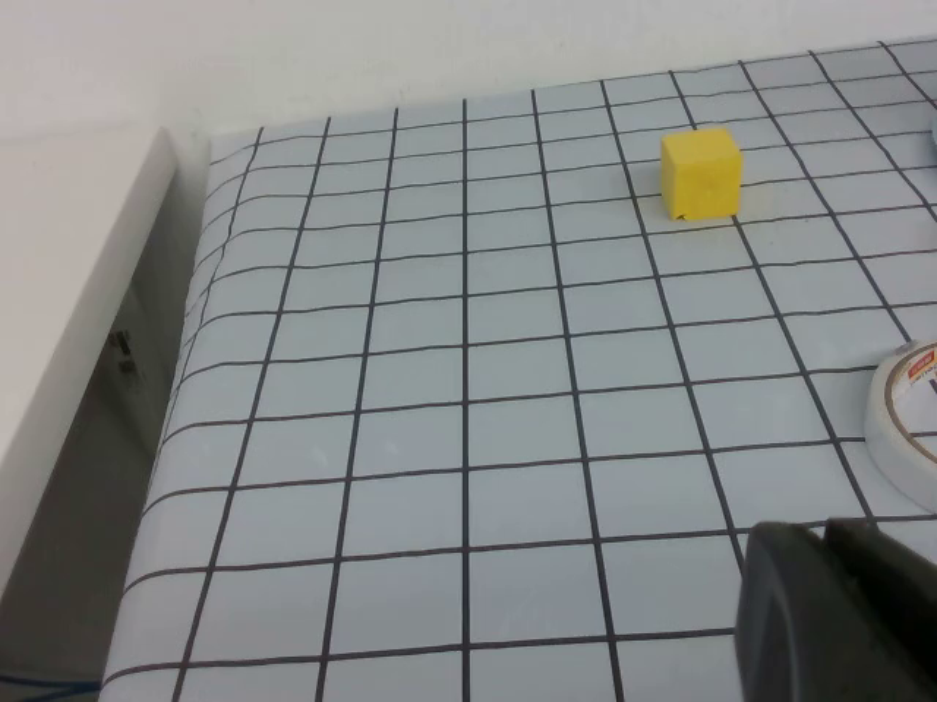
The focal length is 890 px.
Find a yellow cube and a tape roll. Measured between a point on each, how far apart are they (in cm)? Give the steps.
Yellow cube: at (699, 173), depth ≈ 47.0 cm
Tape roll: at (911, 421), depth ≈ 35.4 cm
Gap in the image plane ≈ 13.4 cm
Depth gap = 47.0 − 35.4 = 11.6 cm
Straight-line distance = √(gap in the image plane² + depth gap²) = √(13.4² + 11.6²) = 17.7 cm
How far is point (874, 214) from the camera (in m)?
0.472
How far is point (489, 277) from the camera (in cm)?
47.0
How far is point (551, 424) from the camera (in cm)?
38.0
